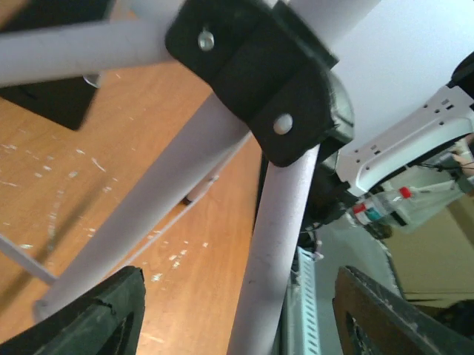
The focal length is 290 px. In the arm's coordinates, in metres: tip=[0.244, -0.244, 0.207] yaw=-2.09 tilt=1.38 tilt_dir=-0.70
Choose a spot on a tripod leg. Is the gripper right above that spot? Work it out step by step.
Tripod leg: at (286, 184)
Spot straight below the gripper: (238, 284)
Error right in the picture: about -0.012 m, ignoring height (the point only appears right of the landing spot because of the viewpoint)
Error up in the picture: about 0.011 m
Picture right, in the arm's axes = (cos(yaw), sin(yaw)) = (cos(-2.09), sin(-2.09)) = (-0.496, -0.868)
Picture up, in the arm's axes = (-sin(yaw), cos(yaw)) = (0.868, -0.496)
Move = error right * picture right + error up * picture up = -0.012 * (-0.496, -0.868) + 0.011 * (0.868, -0.496) = (0.015, 0.005) m
New position = tip + move = (0.244, -0.244) + (0.015, 0.005) = (0.259, -0.239) m
Length of the move = sqrt(0.015^2 + 0.005^2) = 0.016 m
Lined up (within 0.02 m)? 0.016 < 0.02, so yes
